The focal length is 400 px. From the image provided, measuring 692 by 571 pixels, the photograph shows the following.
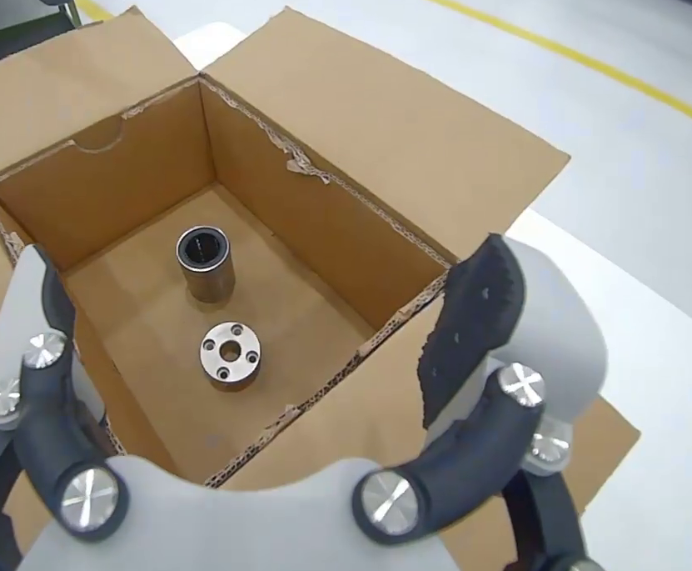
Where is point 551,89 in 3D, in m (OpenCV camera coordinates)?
(0.882, -0.836, 1.777)

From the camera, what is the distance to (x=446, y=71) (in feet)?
5.809

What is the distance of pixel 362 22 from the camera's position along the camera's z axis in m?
1.923

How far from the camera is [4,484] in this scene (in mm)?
70

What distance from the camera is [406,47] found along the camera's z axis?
6.037 feet

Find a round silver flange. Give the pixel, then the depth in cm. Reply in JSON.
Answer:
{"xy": [230, 353], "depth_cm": 37.7}

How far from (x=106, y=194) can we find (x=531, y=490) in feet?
1.365

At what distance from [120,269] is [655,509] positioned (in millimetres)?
546

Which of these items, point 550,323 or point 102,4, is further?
point 102,4

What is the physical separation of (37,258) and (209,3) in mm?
2408

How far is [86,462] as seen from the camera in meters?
0.061

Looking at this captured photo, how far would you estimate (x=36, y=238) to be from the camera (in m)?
0.335

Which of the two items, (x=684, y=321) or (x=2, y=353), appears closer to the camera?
(x=2, y=353)

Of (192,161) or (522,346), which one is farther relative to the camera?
(192,161)

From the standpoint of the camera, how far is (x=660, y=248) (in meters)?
1.398

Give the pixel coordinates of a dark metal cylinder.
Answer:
[206, 262]

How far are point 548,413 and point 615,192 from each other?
5.573 feet

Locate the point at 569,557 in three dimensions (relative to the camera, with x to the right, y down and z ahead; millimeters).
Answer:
(36, 45, 77)

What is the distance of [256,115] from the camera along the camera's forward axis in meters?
0.332
